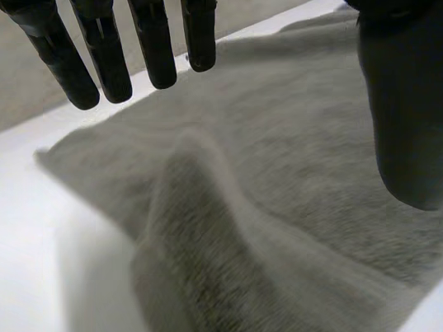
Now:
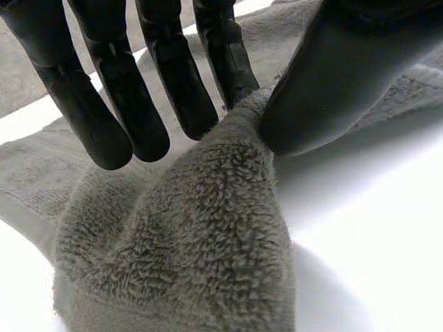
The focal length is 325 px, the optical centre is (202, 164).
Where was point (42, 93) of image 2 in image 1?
hidden
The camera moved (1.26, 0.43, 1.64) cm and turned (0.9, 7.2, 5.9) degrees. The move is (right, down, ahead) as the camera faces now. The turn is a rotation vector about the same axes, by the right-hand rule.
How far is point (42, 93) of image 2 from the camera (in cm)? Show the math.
Match in image 1: hidden, so can't triangulate
Depth: about 61.6 cm
